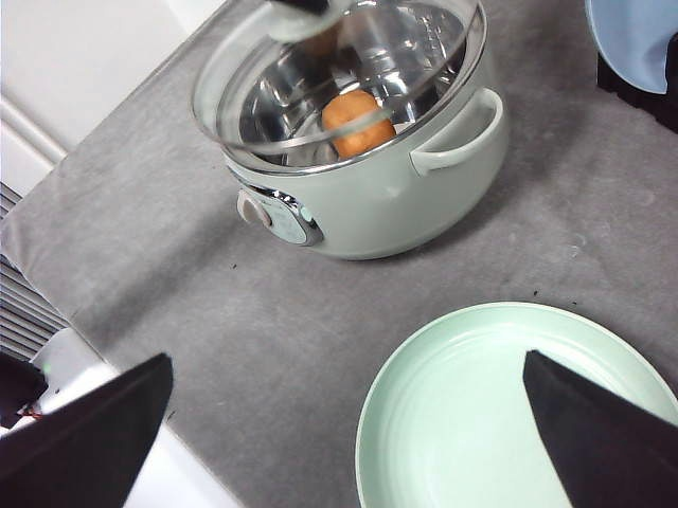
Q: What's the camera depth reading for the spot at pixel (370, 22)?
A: 18.1 inches
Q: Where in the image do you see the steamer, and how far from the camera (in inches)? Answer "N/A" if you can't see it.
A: (392, 201), 14.1 inches
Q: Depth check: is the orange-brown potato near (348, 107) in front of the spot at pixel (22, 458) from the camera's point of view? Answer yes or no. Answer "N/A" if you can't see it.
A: no
